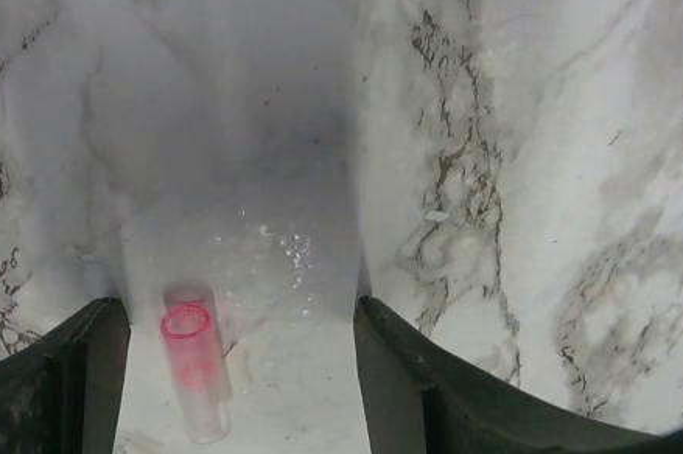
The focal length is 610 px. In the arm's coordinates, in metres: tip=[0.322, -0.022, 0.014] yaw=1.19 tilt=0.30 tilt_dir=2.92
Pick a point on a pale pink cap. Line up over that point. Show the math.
Pale pink cap: at (196, 364)
Where the gripper would land: (240, 308)
Offset right in the picture ≈ -0.012 m
Offset up in the picture ≈ -0.020 m
Picture right, in the arm's axes = (cos(yaw), sin(yaw)) = (cos(1.19), sin(1.19)) = (0.372, 0.928)
Picture up, in the arm's axes = (-sin(yaw), cos(yaw)) = (-0.928, 0.372)
Move = offset right × picture right + offset up × picture up = -0.012 × (0.372, 0.928) + (-0.020) × (-0.928, 0.372) = (0.014, -0.019) m
Target = tip + move = (0.322, -0.022) + (0.014, -0.019) = (0.336, -0.041) m
Distance to move = √(0.014² + (-0.019)²) = 0.024 m
Already lined up (within 0.02 m)? 0.024 ≥ 0.02, so no
